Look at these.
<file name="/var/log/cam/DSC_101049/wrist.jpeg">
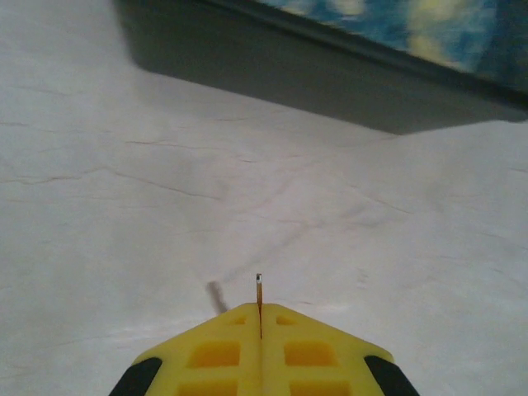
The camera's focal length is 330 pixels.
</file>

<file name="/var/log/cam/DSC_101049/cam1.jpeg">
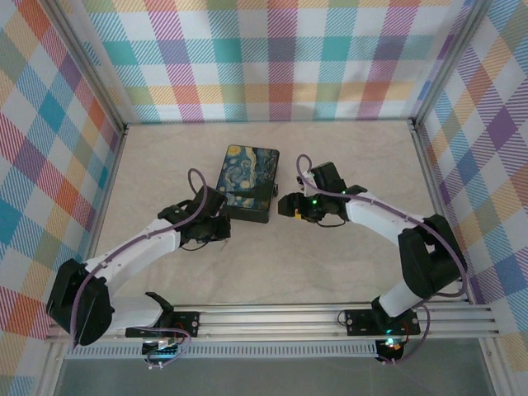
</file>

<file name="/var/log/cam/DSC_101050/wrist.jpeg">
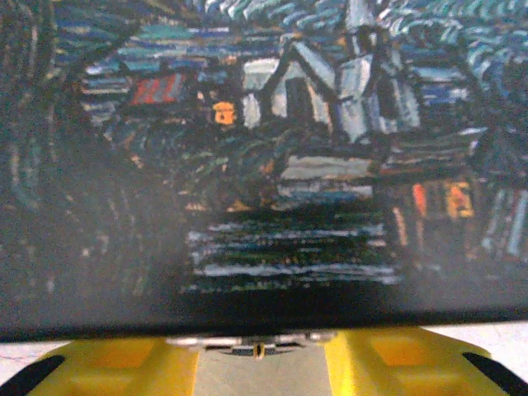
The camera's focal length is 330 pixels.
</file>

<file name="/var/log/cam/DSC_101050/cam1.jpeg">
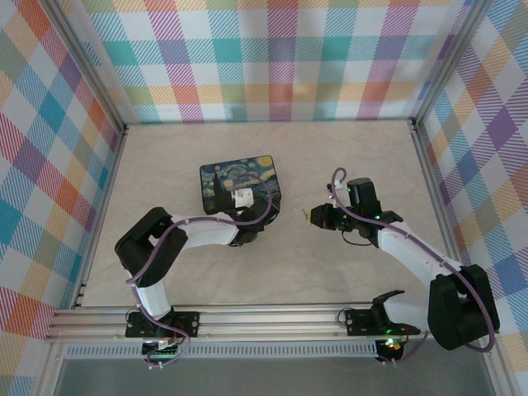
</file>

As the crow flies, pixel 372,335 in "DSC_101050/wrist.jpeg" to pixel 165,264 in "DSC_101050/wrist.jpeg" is 5.4 cm.
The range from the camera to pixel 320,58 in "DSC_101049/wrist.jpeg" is 10.4 cm.
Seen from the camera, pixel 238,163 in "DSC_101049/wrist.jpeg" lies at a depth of 17.7 cm.
